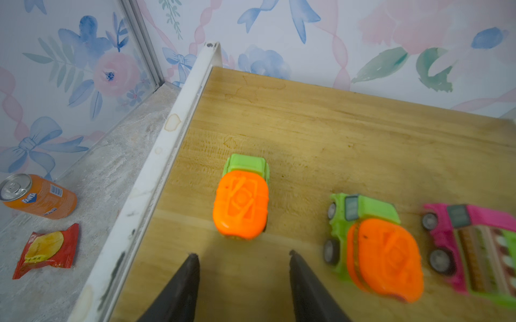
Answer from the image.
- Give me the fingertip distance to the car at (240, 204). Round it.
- 0.03 metres
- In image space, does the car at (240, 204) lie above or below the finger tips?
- above
